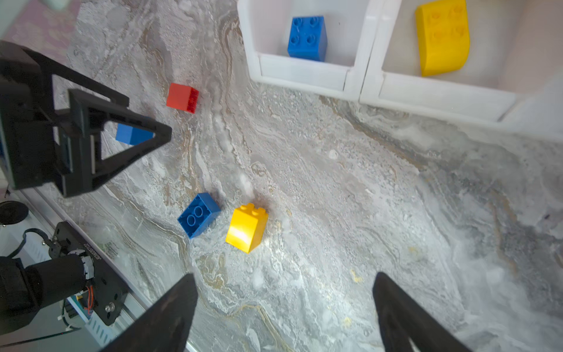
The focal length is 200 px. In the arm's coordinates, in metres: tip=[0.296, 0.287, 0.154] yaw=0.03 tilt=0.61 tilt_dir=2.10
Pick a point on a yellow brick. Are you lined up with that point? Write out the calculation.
Yellow brick: at (442, 27)
Going straight down, the gripper lands at: (319, 226)
Error right in the picture: about 0.114 m
Error up in the picture: about 0.175 m
Picture right, in the arm's axes = (cos(yaw), sin(yaw)) = (cos(0.03), sin(0.03)) = (1.000, 0.030)
Picture up, in the arm's axes = (-sin(yaw), cos(yaw)) = (-0.030, 1.000)
Move = error right * picture right + error up * picture up = 0.114 * (1.000, 0.030) + 0.175 * (-0.030, 1.000) = (0.109, 0.178) m
Target = tip + move = (0.296, 0.287) + (0.109, 0.178) = (0.405, 0.465) m
Distance to move = sqrt(0.109^2 + 0.178^2) = 0.209 m
Lined up (within 0.02 m)? 0.209 >= 0.02, so no
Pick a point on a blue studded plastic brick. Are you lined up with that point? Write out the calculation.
Blue studded plastic brick: at (308, 35)
Going straight down, the gripper lands at: (319, 226)
Error right in the picture: about -0.003 m
Error up in the picture: about 0.178 m
Picture right, in the arm's axes = (cos(yaw), sin(yaw)) = (cos(0.03), sin(0.03)) = (1.000, 0.030)
Picture up, in the arm's axes = (-sin(yaw), cos(yaw)) = (-0.030, 1.000)
Move = error right * picture right + error up * picture up = -0.003 * (1.000, 0.030) + 0.178 * (-0.030, 1.000) = (-0.008, 0.178) m
Target = tip + move = (0.296, 0.287) + (-0.008, 0.178) = (0.288, 0.465) m
Distance to move = sqrt((-0.008)^2 + 0.178^2) = 0.178 m
Lined up (within 0.02 m)? 0.178 >= 0.02, so no
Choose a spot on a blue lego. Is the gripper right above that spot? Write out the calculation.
Blue lego: at (130, 135)
Going straight down, the gripper lands at: (319, 226)
Error right in the picture: about -0.263 m
Error up in the picture: about 0.111 m
Picture right, in the arm's axes = (cos(yaw), sin(yaw)) = (cos(0.03), sin(0.03)) = (1.000, 0.030)
Picture up, in the arm's axes = (-sin(yaw), cos(yaw)) = (-0.030, 1.000)
Move = error right * picture right + error up * picture up = -0.263 * (1.000, 0.030) + 0.111 * (-0.030, 1.000) = (-0.266, 0.103) m
Target = tip + move = (0.296, 0.287) + (-0.266, 0.103) = (0.030, 0.390) m
Distance to move = sqrt((-0.266)^2 + 0.103^2) = 0.285 m
Lined up (within 0.02 m)? 0.285 >= 0.02, so no
